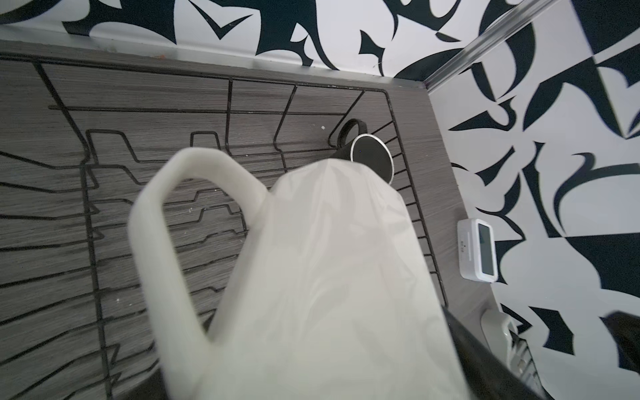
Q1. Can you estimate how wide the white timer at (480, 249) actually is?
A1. 8.8 cm

